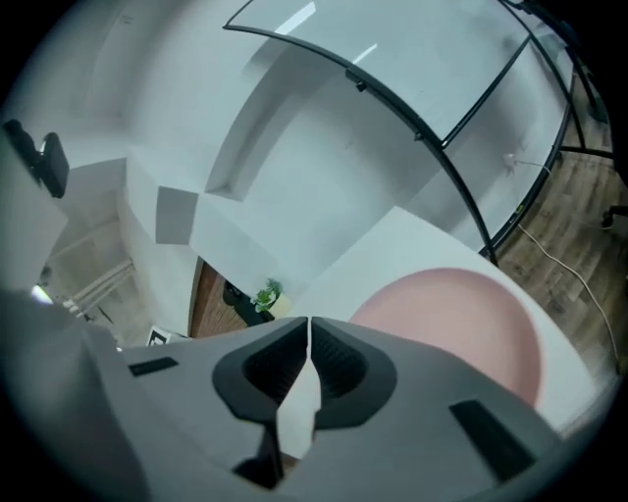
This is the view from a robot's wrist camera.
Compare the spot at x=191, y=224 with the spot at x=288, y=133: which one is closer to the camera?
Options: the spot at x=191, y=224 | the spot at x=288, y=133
the spot at x=288, y=133
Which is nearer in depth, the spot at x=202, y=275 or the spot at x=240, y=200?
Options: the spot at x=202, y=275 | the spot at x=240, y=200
the spot at x=240, y=200
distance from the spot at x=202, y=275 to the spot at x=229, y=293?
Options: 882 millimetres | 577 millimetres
577 millimetres
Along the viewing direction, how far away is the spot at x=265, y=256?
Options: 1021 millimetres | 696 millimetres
696 millimetres
